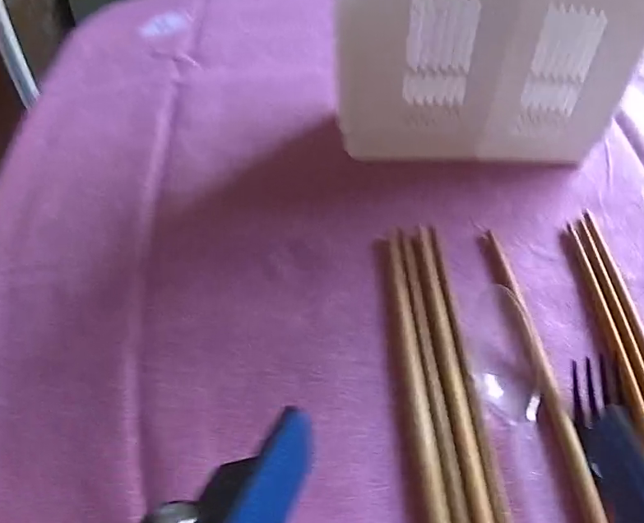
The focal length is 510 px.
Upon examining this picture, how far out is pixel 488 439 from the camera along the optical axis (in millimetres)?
170

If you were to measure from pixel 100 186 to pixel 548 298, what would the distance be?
0.781ft

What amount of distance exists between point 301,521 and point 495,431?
0.080 m

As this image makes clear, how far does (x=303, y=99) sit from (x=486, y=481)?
0.735 ft

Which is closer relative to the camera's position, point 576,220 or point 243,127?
point 576,220

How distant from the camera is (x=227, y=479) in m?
0.085

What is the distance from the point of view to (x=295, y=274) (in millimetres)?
220

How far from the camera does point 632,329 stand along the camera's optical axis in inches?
7.36

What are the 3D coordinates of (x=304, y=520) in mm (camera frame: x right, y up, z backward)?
(-10, -91, -163)

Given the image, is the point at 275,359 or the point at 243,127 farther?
the point at 243,127

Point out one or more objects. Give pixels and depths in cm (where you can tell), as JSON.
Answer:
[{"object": "clear plastic spoon", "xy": [507, 385]}, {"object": "single chopstick", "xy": [572, 467], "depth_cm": 15.9}, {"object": "black plastic fork", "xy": [593, 381], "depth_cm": 17.8}]

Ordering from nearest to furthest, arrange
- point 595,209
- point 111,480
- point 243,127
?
point 111,480, point 595,209, point 243,127

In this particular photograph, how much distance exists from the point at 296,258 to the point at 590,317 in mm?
132

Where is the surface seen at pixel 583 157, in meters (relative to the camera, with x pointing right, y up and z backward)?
(0.136, 0.058, -0.239)

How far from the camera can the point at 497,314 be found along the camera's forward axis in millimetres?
200

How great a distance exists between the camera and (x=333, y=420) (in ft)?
0.600

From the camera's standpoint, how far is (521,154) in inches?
9.45

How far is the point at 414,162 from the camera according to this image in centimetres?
25.1
